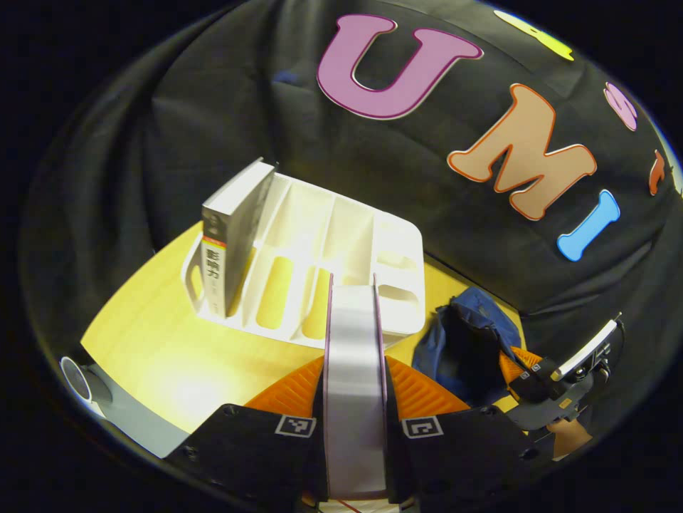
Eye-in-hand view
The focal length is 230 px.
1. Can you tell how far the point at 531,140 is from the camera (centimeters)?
28.1
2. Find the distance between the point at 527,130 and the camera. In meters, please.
0.268
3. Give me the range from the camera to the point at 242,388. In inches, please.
10.8
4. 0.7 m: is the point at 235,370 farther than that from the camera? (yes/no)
no
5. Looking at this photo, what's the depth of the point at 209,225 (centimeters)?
17.4
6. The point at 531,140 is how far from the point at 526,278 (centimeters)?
55.7
